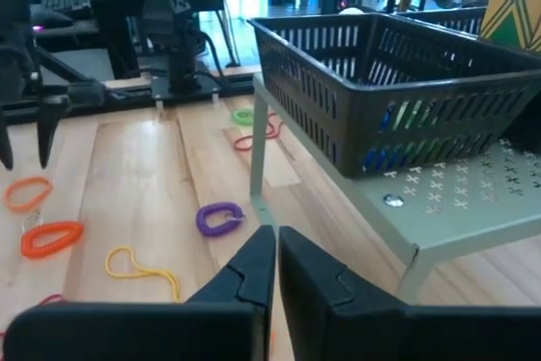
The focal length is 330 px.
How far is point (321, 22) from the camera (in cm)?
24.9
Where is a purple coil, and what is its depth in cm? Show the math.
Pixel: (226, 207)
Opposite edges: (196, 226), (241, 211)
Size in the image = √((241 - 196)² + (226 - 211)²) = 47 px
True size ≈ 5.3 cm
Depth = focal length × true size / size in the image = 330 × 5.3 / 47 = 37.2 cm
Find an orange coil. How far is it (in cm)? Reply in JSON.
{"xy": [35, 252], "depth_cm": 32.8}
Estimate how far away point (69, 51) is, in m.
0.968
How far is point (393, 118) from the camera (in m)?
0.136
